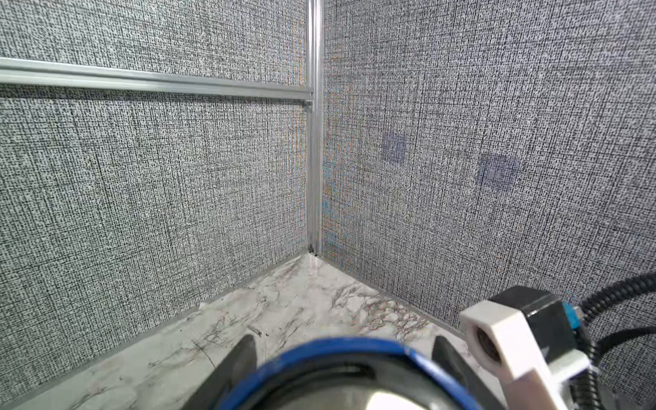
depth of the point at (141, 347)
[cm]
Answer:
~51.5 centimetres
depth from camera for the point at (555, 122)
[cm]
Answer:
~42.1 centimetres
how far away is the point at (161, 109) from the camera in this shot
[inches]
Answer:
~20.3 inches
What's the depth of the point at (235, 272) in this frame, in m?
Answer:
~0.728 metres
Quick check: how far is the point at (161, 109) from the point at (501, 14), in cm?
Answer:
~65.1 centimetres
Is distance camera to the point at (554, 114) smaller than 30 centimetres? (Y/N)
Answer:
N
